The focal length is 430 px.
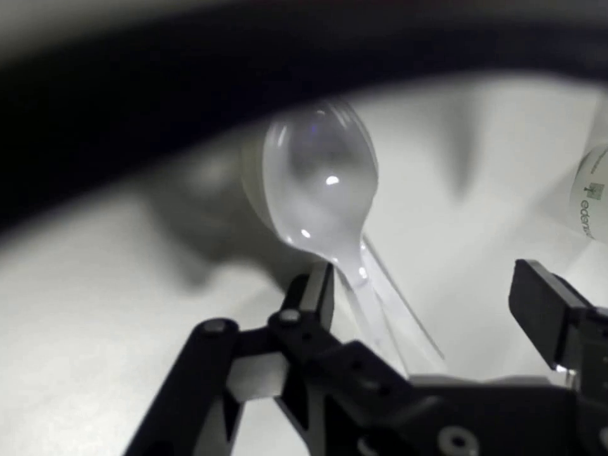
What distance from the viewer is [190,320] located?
0.14m

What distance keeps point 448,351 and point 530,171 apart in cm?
9.8

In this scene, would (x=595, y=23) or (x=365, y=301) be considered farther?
(x=595, y=23)

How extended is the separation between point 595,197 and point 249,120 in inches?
7.08

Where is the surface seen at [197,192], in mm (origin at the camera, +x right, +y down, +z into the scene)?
(-32, -11, 135)

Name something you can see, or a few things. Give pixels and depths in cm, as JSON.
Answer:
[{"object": "white spoon", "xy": [325, 184], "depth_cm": 14.4}]

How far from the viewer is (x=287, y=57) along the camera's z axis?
14.0cm

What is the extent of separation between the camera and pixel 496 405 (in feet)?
0.27

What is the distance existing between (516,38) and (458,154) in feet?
0.18

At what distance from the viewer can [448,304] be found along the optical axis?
0.665 ft

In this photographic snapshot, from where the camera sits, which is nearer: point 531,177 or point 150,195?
point 150,195

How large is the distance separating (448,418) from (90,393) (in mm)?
110

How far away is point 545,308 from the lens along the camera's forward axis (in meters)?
0.14

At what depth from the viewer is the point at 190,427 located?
0.08 m

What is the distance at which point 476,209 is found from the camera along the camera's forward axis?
19.4 cm

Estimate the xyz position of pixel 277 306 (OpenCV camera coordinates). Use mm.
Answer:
(-9, 29, 159)

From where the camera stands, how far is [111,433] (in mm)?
143

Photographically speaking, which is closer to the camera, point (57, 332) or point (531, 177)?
point (57, 332)
